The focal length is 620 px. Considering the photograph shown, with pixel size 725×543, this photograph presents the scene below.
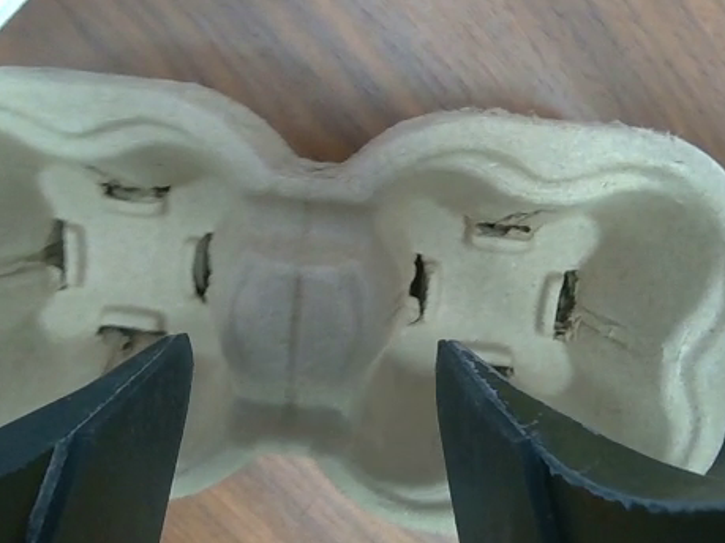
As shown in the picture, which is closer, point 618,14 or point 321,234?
point 321,234

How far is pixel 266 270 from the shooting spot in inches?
5.27

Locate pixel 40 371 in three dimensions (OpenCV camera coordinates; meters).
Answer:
(-0.091, 0.028, 0.171)

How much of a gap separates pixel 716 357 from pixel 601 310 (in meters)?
0.03

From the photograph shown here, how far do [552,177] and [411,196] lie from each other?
0.03 metres

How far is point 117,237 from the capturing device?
170 mm

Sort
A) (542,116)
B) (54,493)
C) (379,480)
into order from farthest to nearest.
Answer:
1. (542,116)
2. (379,480)
3. (54,493)

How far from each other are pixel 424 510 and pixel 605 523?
9.9 cm

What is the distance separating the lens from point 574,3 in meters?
0.19

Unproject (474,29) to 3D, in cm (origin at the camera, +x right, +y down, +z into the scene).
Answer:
(3.6, -7.7, 19.3)

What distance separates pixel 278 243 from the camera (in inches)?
5.30

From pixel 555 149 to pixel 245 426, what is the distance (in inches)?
3.71

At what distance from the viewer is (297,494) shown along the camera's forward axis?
0.790 feet

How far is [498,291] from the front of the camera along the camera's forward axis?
6.91 inches

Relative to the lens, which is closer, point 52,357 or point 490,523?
point 490,523

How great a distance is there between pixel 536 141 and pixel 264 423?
0.291 feet

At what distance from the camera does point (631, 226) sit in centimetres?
15.1

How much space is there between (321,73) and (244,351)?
101 millimetres

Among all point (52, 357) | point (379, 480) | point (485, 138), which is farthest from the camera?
point (52, 357)

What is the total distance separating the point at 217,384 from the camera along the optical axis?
154mm

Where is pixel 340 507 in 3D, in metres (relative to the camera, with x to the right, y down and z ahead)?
(-0.009, 0.092, 0.242)

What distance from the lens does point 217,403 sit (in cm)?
15.1

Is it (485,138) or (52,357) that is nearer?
(485,138)
